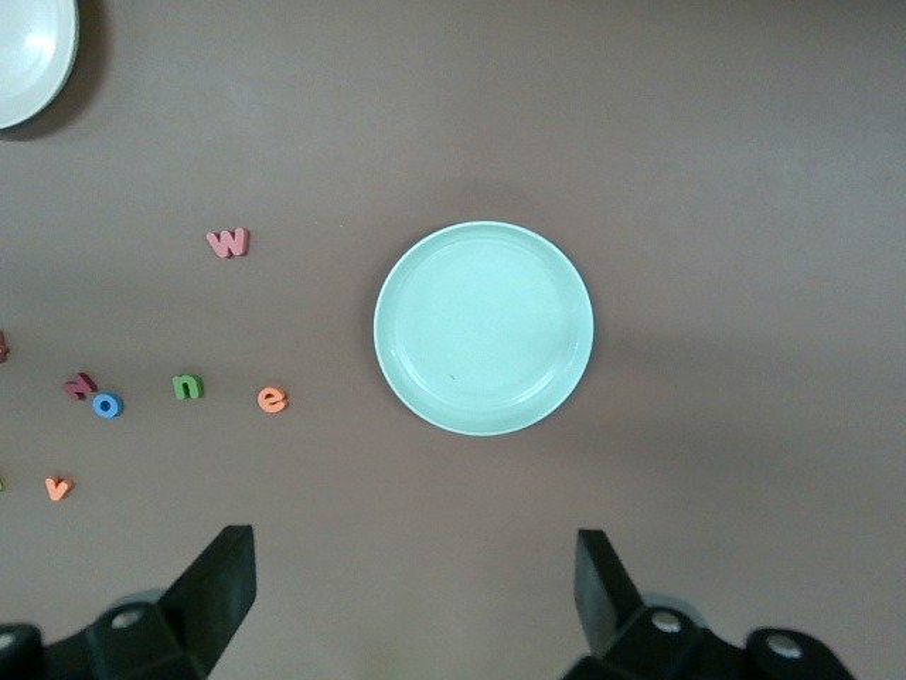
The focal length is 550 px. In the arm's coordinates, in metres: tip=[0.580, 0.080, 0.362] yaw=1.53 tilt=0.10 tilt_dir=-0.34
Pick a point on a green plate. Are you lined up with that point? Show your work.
Green plate: pixel (482, 325)
Where the gripper would land: (452, 325)
Gap right in the image ≈ 0.028 m
Gap up in the image ≈ 0.000 m
Image right, in the arm's axes = (cos(yaw), sin(yaw)) = (cos(1.53), sin(1.53)) = (0.041, 0.999)
Image up, in the arm's axes = (-sin(yaw), cos(yaw)) = (-0.999, 0.041)
Move = gap right × image right + gap up × image up = 0.028 × (0.041, 0.999) + 0.000 × (-0.999, 0.041) = (0.001, 0.028) m
Target = tip + move = (0.580, 0.080) + (0.001, 0.028) = (0.581, 0.108) m
Distance to move = √(0.001² + 0.028²) = 0.028 m
Lined up (within 0.02 m)? 0.028 ≥ 0.02, so no
